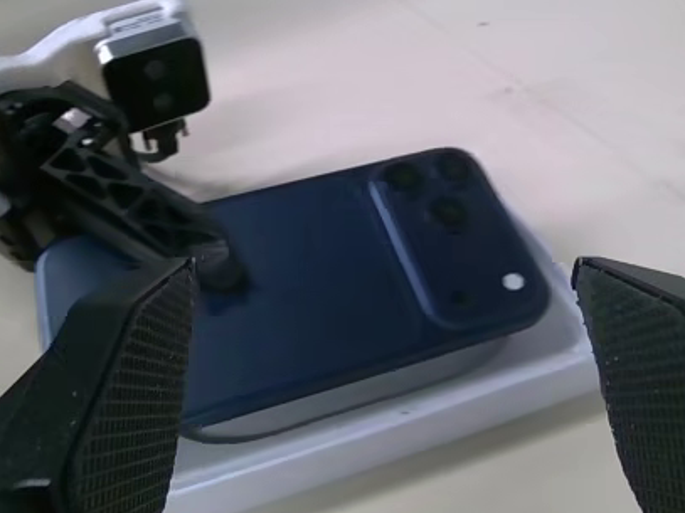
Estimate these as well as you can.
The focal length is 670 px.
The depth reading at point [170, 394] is 8.8cm.
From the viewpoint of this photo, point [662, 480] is 7.8cm away.
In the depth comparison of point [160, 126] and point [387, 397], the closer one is point [387, 397].
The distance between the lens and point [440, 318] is 20.3cm.
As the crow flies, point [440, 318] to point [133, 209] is 9.8cm.
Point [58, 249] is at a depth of 21.4cm.
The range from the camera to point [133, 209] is 20.0cm.
